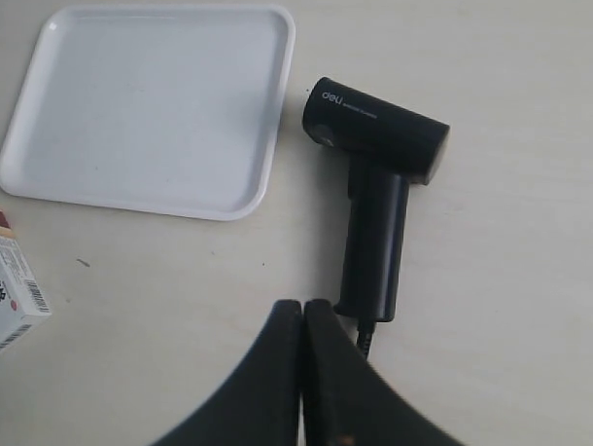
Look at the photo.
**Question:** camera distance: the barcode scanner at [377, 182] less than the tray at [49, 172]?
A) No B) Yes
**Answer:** B)

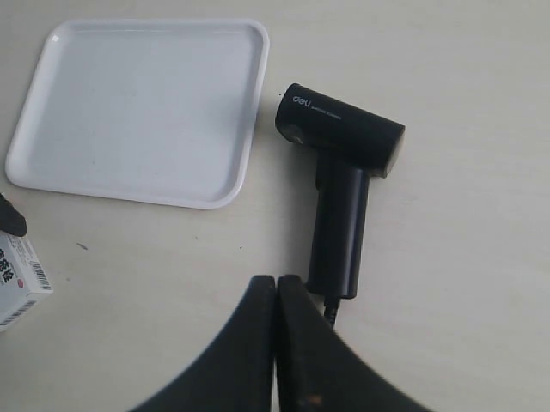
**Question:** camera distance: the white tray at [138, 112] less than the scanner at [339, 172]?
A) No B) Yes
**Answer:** A)

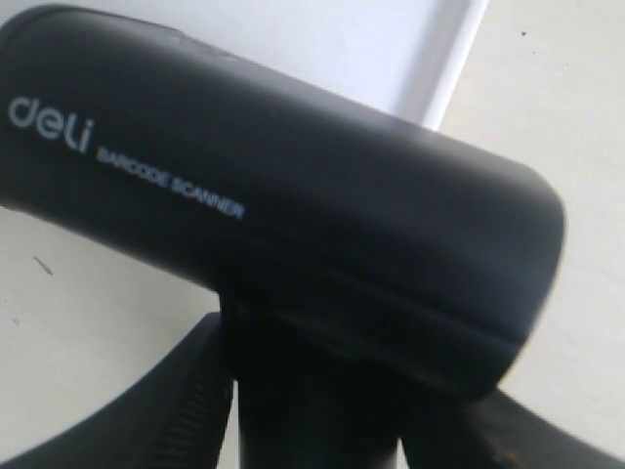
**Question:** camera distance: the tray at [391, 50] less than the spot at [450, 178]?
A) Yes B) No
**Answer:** B)

